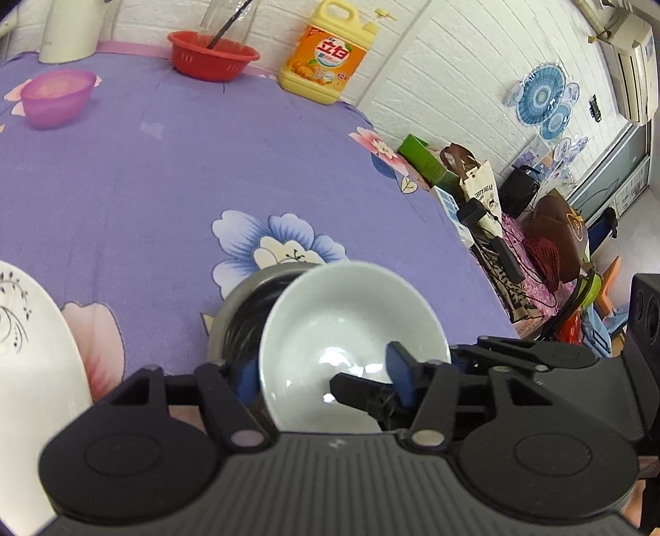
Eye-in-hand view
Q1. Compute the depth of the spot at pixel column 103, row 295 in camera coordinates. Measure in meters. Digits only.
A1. 0.148

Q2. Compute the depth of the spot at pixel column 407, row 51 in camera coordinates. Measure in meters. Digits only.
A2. 0.635

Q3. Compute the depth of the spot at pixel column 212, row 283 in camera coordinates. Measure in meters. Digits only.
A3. 0.200

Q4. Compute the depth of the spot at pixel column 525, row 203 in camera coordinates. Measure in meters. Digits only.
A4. 1.236

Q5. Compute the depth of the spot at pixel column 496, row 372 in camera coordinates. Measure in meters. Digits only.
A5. 0.089

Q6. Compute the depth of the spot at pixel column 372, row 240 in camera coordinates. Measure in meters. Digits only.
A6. 0.333

